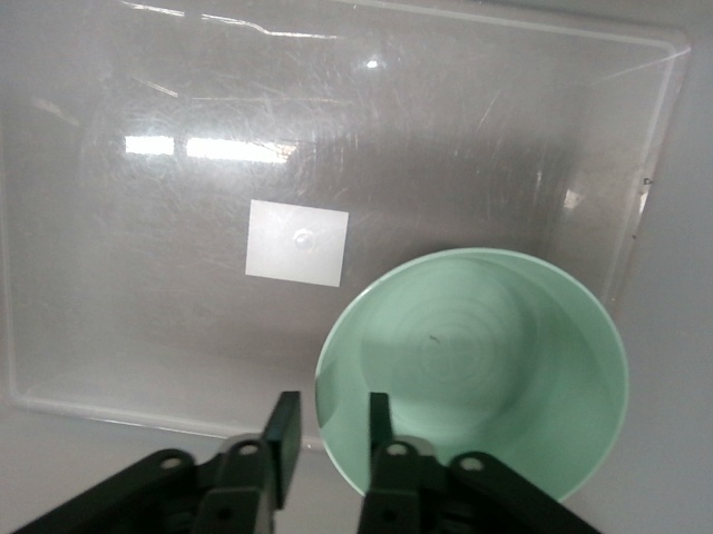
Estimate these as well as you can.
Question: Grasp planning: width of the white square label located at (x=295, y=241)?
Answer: ~4.4 cm

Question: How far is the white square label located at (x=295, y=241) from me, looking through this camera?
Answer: ~20.0 cm

